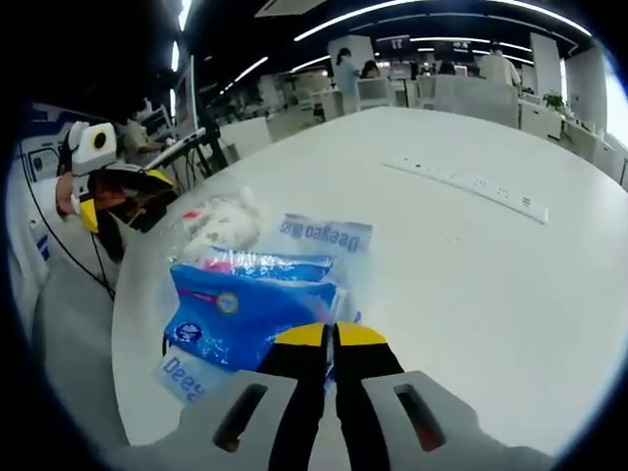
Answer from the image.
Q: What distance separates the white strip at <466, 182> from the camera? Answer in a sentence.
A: I'd estimate 26.3 cm.
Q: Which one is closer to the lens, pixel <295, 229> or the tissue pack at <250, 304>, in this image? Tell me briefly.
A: the tissue pack at <250, 304>
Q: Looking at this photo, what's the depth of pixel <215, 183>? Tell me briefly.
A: Close to 50.9 cm.
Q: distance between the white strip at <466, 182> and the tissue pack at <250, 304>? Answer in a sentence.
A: That's roughly 32.6 cm.
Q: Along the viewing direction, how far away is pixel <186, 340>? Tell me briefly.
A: Close to 11.2 cm.
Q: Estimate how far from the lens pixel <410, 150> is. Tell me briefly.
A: 38.8 cm.
